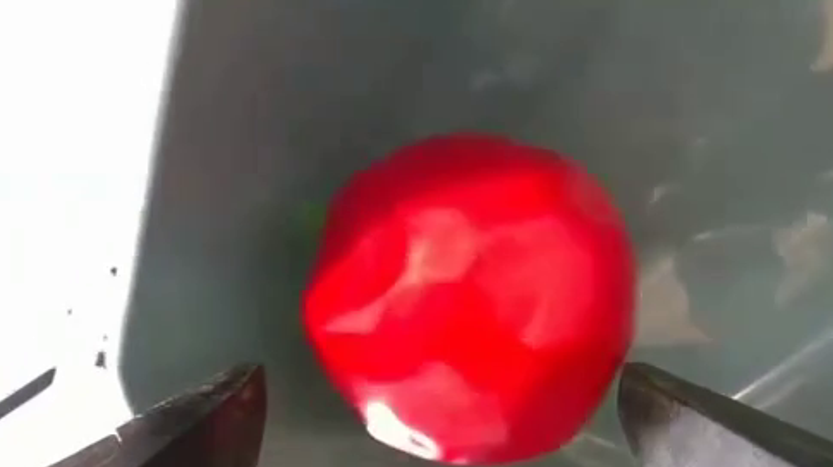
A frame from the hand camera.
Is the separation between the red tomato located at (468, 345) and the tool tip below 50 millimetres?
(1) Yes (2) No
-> 1
